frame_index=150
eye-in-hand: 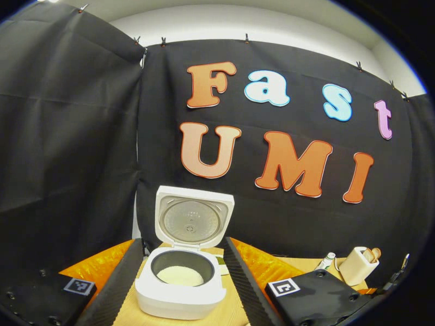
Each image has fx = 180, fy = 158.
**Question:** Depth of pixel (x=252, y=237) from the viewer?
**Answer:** ~86.3cm

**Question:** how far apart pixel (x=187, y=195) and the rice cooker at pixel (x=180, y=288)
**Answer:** ~30.0cm

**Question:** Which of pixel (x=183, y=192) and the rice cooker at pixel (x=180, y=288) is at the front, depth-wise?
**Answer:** The rice cooker at pixel (x=180, y=288)

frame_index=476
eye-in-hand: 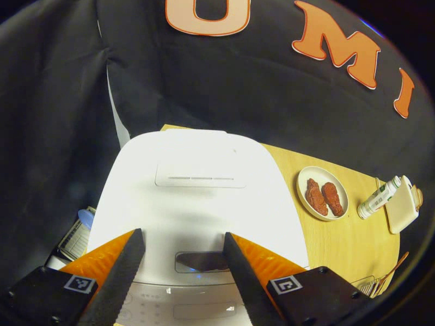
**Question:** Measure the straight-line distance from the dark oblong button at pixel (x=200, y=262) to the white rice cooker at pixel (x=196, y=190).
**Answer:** ~9.0cm

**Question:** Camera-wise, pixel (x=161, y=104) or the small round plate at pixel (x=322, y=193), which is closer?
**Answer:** The small round plate at pixel (x=322, y=193)

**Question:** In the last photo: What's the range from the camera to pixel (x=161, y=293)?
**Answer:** ~10.4cm

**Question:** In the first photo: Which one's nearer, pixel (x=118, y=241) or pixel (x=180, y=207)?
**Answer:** Pixel (x=180, y=207)

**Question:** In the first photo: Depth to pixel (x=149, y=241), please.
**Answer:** ~107.3cm

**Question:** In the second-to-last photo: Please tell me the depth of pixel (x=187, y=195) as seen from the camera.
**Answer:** ~48.1cm

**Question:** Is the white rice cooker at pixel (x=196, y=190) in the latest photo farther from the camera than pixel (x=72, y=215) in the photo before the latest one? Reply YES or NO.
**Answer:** NO

